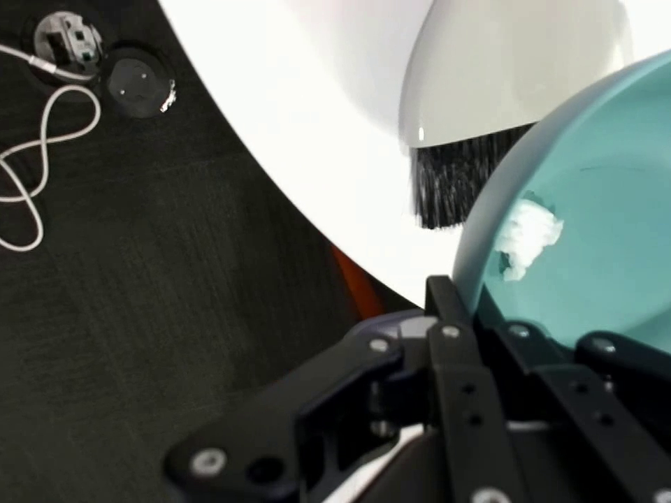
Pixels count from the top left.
Kindly provide the distance between the spot at (567, 185) and the green bowl seen at (648, 216). (in meters)
Approximately 0.04 m

Kindly provide the distance between the spot at (46, 332) and the spot at (542, 132). (in meters)
Approximately 1.33 m

Kindly provide the distance between the spot at (135, 42) and the spot at (106, 281). (in meters)
Approximately 0.52 m

Kindly provide the distance between the spot at (128, 45) and the spot at (242, 26). (in meters)
Approximately 0.81 m

depth of the spot at (128, 45) relative to the green bowl seen at (648, 216), how much more
(in meters)
Approximately 0.78 m

Which one's nearer, the spot at (106, 281) or the spot at (567, 185)?
The spot at (567, 185)

Range to the spot at (242, 26), in meters?
Approximately 0.29 m

Which of the spot at (46, 332) and the spot at (542, 132) is the camera farther from?
The spot at (46, 332)

